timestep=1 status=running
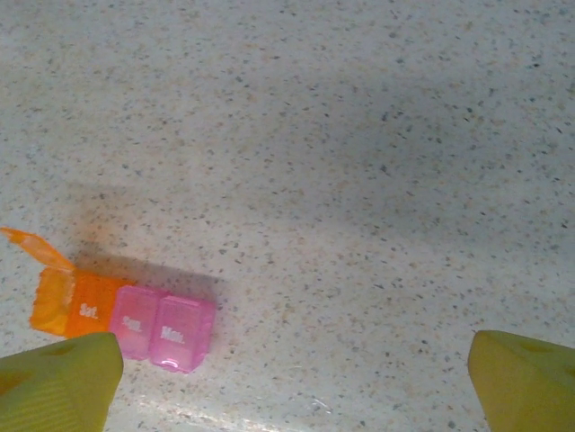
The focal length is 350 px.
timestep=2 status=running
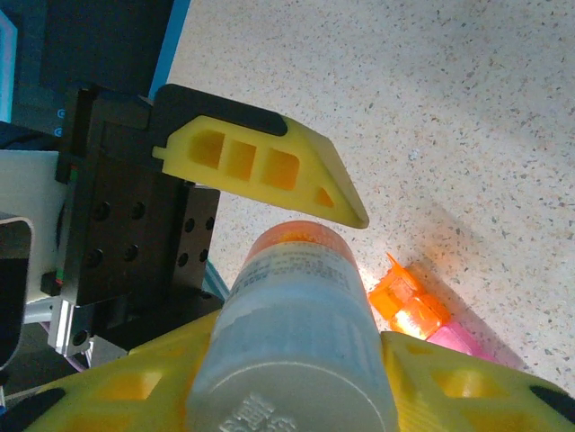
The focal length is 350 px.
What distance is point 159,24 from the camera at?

0.609 metres.

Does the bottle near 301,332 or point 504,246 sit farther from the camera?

Point 504,246 is further.

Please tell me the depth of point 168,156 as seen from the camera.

0.105 metres or so.

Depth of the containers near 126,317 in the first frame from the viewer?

Around 0.205 metres.

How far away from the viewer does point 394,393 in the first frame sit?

0.192 metres.

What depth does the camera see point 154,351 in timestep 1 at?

About 0.199 metres from the camera.

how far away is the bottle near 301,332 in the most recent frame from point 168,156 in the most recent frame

That's roughly 0.068 metres.

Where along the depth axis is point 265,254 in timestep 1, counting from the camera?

Roughly 0.216 metres.

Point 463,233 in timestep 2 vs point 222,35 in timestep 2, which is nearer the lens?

Point 463,233 in timestep 2, it seems.

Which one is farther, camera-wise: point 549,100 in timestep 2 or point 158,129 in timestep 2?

My answer is point 549,100 in timestep 2.

